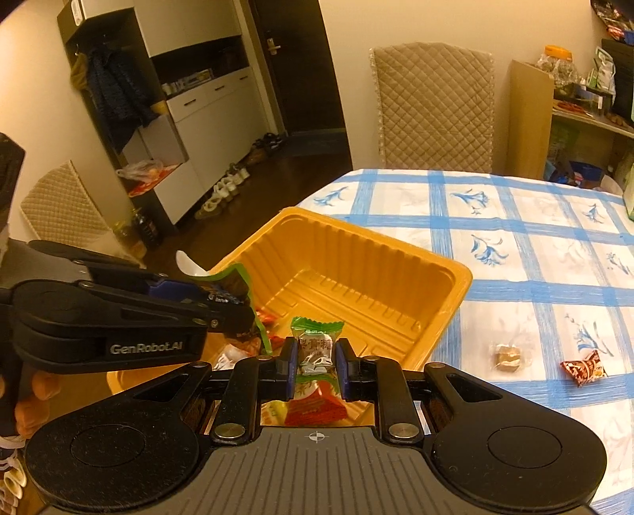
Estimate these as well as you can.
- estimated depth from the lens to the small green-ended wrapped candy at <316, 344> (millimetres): 141
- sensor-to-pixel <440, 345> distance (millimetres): 243
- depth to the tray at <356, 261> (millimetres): 287
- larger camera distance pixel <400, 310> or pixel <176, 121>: pixel <176, 121>
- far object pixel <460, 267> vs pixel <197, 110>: pixel <197, 110>
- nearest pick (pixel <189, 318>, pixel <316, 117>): pixel <189, 318>
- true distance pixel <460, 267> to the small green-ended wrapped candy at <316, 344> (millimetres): 143
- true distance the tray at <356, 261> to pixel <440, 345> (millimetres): 113
